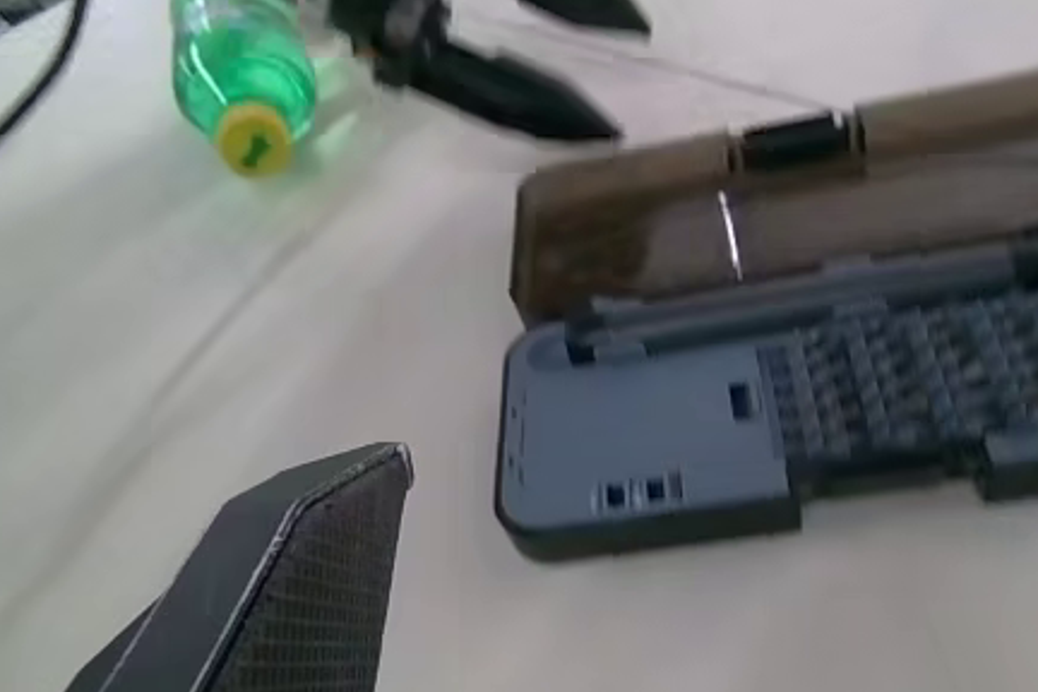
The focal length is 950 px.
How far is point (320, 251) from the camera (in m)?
0.388
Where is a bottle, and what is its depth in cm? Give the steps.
Location: (246, 68)
Endpoints: (171, 76), (313, 76)
Size in pixels = 313 - 171 = 142 px
Physical size ≈ 6.2 cm
Depth = focal length · physical size / size in pixels = 950 · 6.2 / 142 = 41.5 cm
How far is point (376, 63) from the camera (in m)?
0.334
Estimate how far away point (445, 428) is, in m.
0.306
